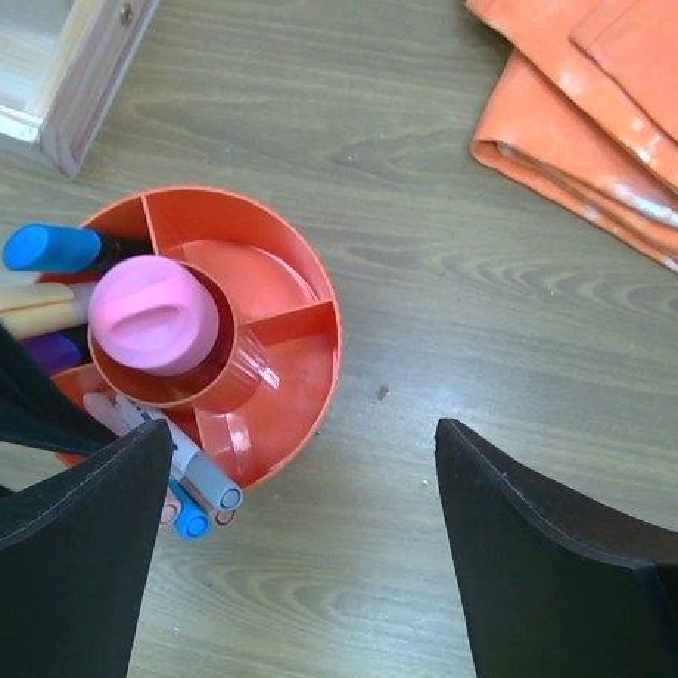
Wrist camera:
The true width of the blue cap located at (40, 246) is 0.019 metres.
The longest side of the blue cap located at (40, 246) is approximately 0.038 metres.
